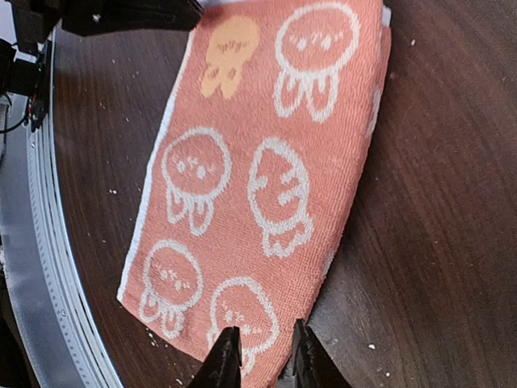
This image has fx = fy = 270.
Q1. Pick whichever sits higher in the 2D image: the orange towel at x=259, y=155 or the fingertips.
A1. the orange towel at x=259, y=155

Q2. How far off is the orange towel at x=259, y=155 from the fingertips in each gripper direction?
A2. 0.3 centimetres left / 4.7 centimetres up / 7.5 centimetres forward

